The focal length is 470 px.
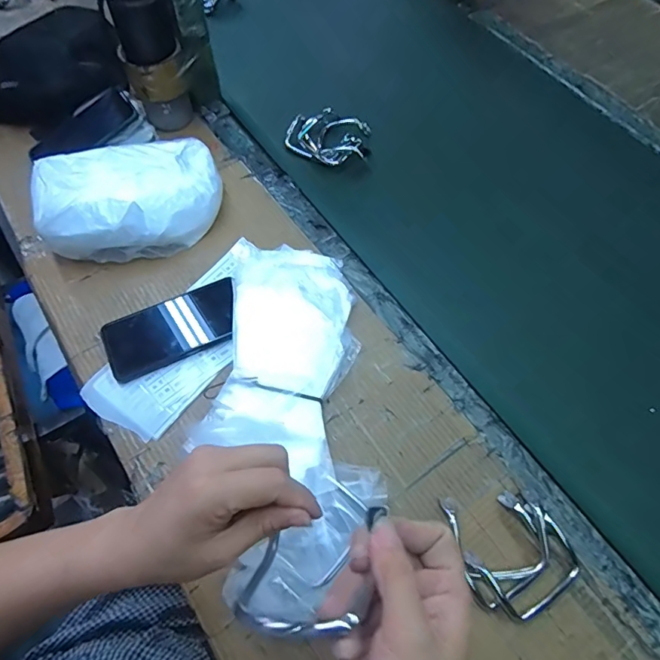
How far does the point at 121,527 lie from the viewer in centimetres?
29.3

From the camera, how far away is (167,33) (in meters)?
0.616

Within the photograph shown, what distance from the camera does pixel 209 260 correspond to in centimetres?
59.2

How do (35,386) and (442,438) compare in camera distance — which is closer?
(442,438)

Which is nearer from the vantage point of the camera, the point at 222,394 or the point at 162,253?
the point at 222,394

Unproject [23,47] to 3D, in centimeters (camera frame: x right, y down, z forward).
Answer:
(-43.0, -39.7, 65.4)

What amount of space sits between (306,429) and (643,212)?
0.556 metres

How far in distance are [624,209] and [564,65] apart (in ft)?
1.056

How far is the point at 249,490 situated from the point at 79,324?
38.5cm

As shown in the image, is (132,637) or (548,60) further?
(548,60)

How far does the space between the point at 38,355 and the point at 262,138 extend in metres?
0.546

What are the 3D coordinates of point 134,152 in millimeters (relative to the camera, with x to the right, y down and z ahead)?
(-245, -222, 583)

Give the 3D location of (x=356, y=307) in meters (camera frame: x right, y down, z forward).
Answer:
(0.033, -0.027, 0.568)

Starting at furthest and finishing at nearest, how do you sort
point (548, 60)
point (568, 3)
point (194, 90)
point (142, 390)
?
point (568, 3) → point (548, 60) → point (194, 90) → point (142, 390)

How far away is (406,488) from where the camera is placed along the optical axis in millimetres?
473

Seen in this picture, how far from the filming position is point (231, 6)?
855mm

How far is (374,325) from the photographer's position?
0.559m

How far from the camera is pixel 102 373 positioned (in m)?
0.520

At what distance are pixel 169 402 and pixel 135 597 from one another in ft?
0.648

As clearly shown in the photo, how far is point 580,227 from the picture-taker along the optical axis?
0.665 metres

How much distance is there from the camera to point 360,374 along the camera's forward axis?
53.1 cm

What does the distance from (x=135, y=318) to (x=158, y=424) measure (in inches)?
5.29

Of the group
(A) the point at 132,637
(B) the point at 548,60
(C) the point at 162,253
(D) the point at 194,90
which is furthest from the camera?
(B) the point at 548,60
